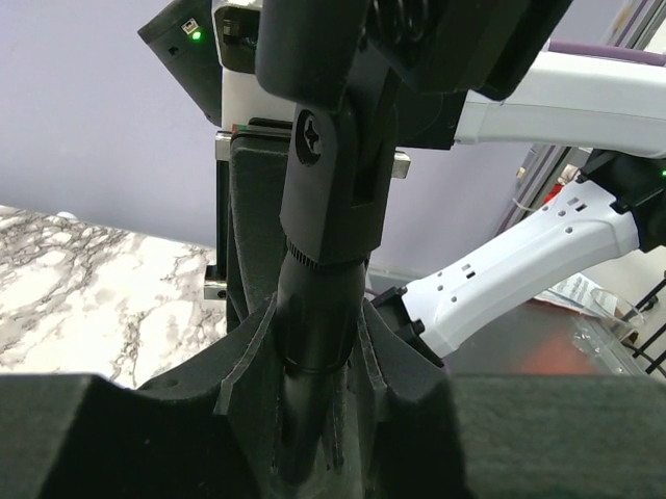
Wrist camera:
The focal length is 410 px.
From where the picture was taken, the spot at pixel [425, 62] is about 6.4 cm away.
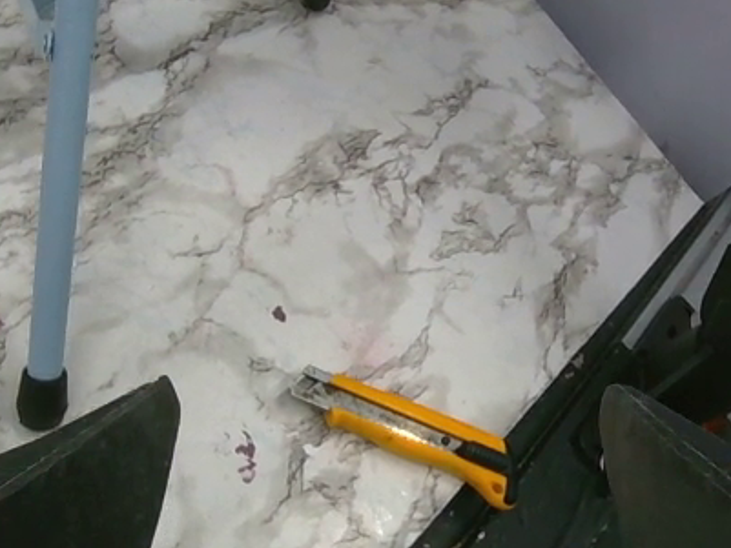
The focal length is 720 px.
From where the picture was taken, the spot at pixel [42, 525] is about 9.9 cm away.
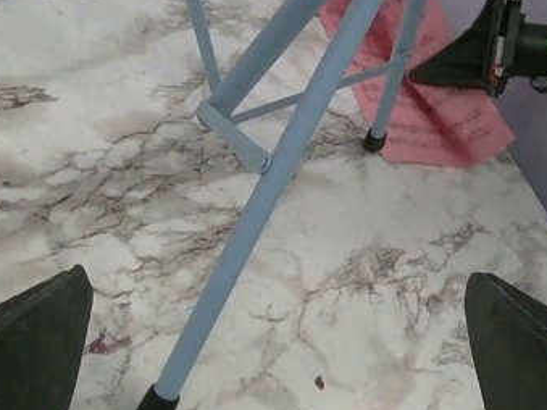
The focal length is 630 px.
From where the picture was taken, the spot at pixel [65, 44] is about 45.2 cm away.
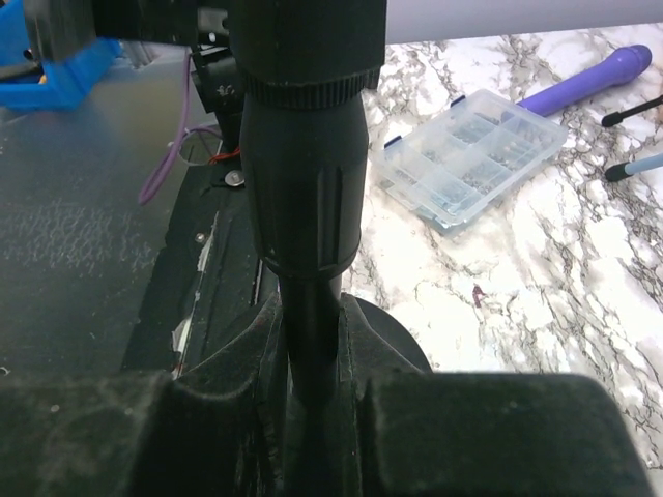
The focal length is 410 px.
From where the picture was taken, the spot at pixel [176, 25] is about 17.1 cm away.
